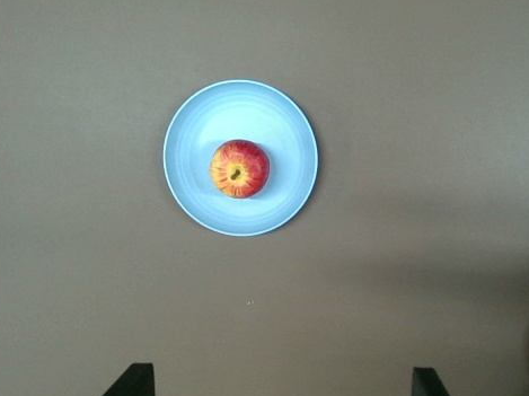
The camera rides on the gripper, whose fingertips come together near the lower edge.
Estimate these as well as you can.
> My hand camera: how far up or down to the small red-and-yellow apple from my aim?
Up by 10.4 cm
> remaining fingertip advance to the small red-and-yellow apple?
Approximately 36.7 cm
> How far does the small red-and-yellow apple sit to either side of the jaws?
Left by 7.7 cm
